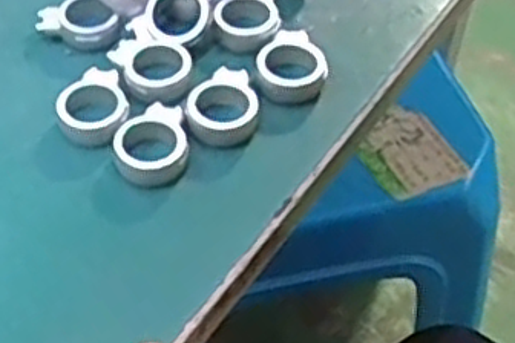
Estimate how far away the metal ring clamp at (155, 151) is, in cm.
33.6
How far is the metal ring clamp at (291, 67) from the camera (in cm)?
35.9
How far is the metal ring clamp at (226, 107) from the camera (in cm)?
34.5
